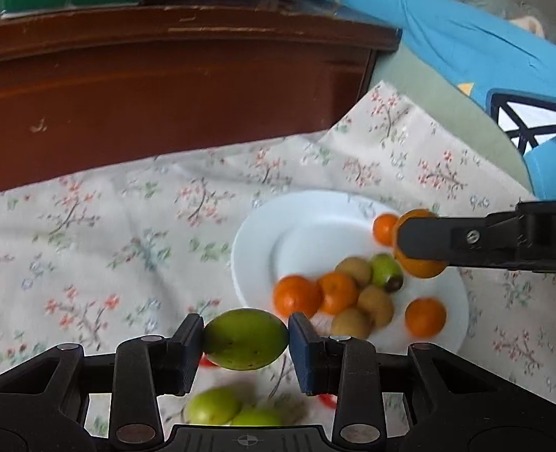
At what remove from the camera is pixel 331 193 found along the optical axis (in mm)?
380

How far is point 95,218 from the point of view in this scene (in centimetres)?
30.6

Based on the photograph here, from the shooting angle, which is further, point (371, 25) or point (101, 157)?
point (371, 25)

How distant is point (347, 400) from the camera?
73 mm

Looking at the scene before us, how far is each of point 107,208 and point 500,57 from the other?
41.2cm

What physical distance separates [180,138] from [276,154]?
11.4 centimetres

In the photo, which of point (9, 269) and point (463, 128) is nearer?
point (9, 269)

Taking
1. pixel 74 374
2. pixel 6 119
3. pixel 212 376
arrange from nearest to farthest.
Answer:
1. pixel 74 374
2. pixel 212 376
3. pixel 6 119

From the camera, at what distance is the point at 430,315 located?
0.861 feet

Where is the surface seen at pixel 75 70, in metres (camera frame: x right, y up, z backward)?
(-0.163, 0.128, -0.262)

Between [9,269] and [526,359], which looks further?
[526,359]

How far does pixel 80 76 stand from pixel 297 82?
230mm

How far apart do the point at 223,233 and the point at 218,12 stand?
7.55 inches

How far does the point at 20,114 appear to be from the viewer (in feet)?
0.85

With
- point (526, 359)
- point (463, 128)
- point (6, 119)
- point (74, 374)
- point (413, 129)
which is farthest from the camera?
point (413, 129)

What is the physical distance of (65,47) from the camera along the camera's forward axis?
23.6 centimetres

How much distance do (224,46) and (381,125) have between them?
0.21 m

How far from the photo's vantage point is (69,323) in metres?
0.23

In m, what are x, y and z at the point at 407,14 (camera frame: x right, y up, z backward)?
(0.161, 0.255, -0.396)

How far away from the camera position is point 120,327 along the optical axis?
0.24 m

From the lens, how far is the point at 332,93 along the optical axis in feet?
1.44

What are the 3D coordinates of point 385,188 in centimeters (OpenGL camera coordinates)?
(12.6, 4.3, -43.6)

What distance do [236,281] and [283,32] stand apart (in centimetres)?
23.4
